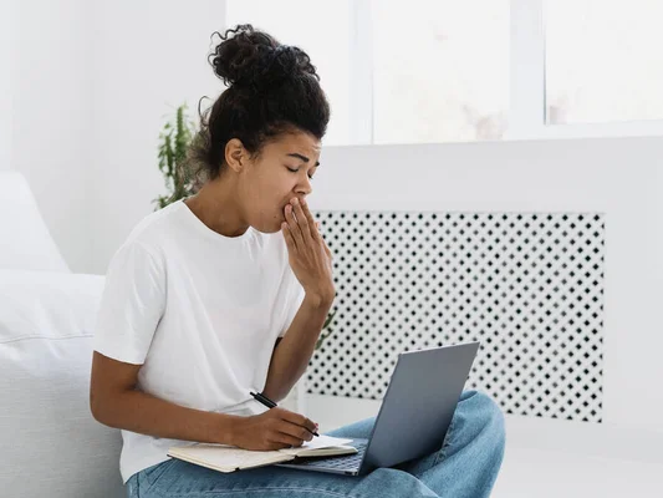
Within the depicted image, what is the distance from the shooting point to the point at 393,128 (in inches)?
131

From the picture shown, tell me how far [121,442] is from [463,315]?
5.06 feet

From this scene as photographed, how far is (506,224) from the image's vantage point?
276 centimetres

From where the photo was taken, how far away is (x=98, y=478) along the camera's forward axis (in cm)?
141

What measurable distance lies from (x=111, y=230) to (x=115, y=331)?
2.06 m

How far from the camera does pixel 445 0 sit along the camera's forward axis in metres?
3.20

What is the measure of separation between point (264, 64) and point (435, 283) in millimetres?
1556

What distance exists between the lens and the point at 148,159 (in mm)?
3229

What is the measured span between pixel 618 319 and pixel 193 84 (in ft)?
5.23

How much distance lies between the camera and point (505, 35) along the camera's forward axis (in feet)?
10.3

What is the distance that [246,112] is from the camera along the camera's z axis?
1.42 metres

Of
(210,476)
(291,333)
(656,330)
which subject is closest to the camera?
(210,476)

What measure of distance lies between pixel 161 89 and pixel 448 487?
7.27ft

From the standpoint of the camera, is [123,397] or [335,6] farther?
[335,6]

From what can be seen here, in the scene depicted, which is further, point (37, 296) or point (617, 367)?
point (617, 367)

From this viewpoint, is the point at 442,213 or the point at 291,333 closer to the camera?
the point at 291,333

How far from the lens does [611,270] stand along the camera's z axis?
2.63 meters

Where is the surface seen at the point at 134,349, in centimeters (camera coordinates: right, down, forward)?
(-28, 14, 130)

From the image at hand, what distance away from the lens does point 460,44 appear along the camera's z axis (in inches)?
125

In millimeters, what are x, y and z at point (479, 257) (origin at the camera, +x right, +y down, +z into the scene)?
(450, 25, 2799)

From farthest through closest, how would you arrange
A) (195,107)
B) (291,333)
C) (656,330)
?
(195,107) > (656,330) > (291,333)

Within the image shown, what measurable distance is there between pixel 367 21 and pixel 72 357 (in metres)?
2.22

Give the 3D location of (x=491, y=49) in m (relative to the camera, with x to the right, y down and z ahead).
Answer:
(0.55, -0.68, 3.14)
